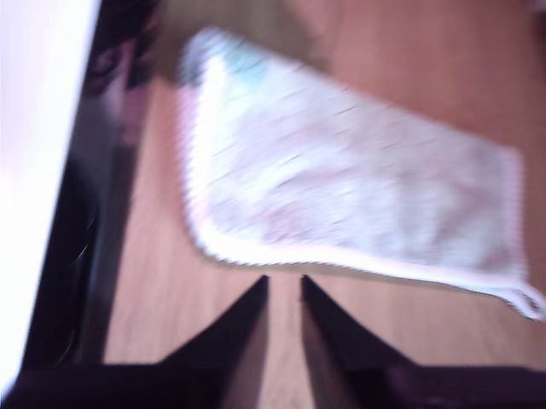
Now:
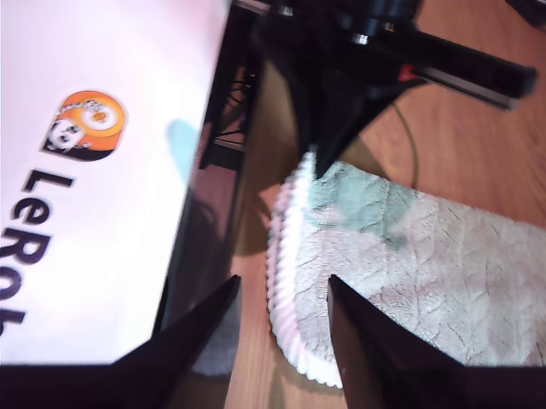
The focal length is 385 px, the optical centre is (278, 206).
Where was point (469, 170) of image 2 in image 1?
[390, 68]
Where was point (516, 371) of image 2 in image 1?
on the gripper
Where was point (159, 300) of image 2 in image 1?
[53, 185]
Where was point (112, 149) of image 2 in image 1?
out of view
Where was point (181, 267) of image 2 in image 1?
[77, 152]
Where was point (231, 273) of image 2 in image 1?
[137, 160]
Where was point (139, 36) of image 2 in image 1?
out of view
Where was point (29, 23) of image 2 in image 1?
out of view
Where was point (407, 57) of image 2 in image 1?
out of view
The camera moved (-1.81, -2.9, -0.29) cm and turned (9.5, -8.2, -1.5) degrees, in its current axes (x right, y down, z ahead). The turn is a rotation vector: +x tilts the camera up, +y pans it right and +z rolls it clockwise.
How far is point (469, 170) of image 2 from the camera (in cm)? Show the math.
In image 1: (390, 68)
Lens distortion: small
With the camera's turn undone = (390, 68) rotated by (-9.5, 8.2, 1.5) degrees = (449, 135)
Parallax in y = 135 − 170 = -35 px
Pixels from centre = 135 − 206 = -71 px
Depth = (focal length × move down − pixels from centre × move ahead) / parallax = (385 × (-2.9) − (-71) × (-0.29)) / (-35) = (-1116.5 − 20.59) / (-35) = -1137.09 / (-35) = 32.5 cm
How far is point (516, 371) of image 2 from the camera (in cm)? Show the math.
In image 1: it moves with the camera, so can't triangulate
Estimated depth ≈ 5.6 cm
